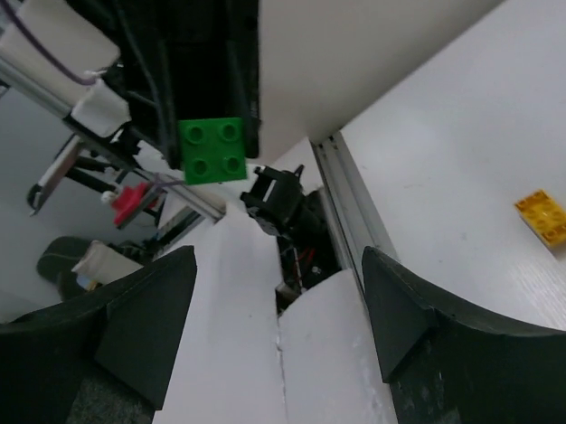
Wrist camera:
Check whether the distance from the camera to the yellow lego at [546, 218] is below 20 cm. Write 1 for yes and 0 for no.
0

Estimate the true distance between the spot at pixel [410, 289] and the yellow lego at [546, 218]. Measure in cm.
34.6

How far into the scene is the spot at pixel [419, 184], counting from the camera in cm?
51.6

